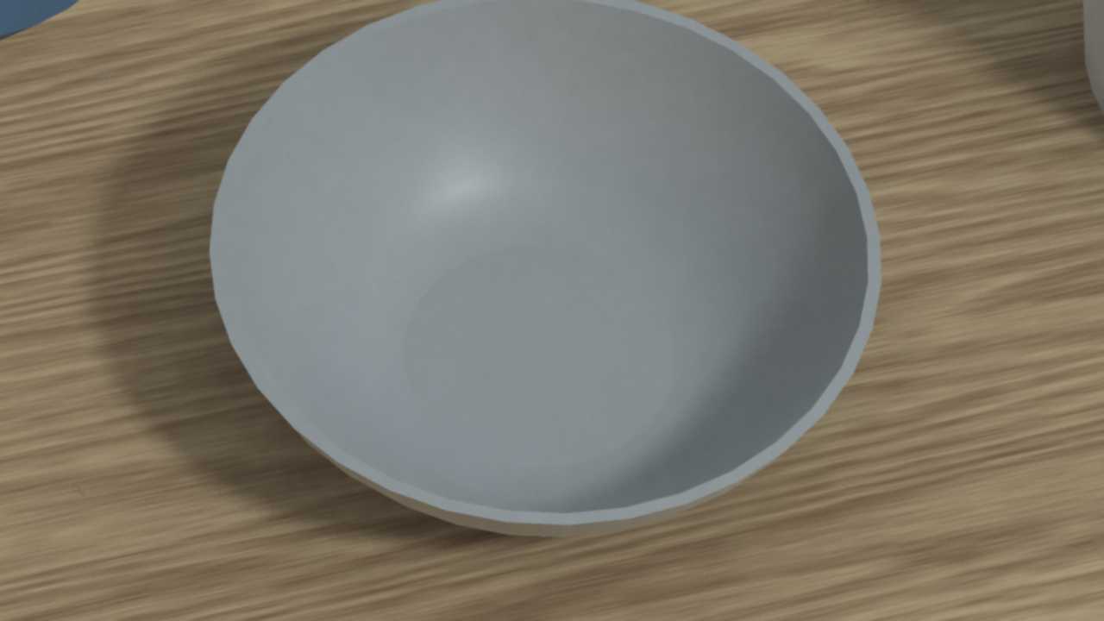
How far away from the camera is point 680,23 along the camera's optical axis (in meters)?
0.984

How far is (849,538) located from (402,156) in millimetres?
142

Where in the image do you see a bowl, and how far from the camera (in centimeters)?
(545, 261), 99.4 centimeters

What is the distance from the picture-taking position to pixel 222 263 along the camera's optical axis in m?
0.936

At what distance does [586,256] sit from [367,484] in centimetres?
10.9

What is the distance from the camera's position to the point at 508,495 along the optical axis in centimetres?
95.2

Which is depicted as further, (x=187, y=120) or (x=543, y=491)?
(x=187, y=120)

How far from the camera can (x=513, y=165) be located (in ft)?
3.283

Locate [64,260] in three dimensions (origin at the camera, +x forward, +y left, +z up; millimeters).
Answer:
(993, 116, 12)

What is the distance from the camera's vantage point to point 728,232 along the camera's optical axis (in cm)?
98.8

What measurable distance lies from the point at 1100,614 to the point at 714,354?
109 mm

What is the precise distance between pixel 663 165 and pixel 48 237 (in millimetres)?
148

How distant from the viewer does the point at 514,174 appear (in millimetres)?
1001

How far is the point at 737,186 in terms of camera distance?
987 mm

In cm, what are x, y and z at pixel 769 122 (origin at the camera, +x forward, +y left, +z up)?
(97.9, -5.1, 4.4)

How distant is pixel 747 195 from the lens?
38.80 inches
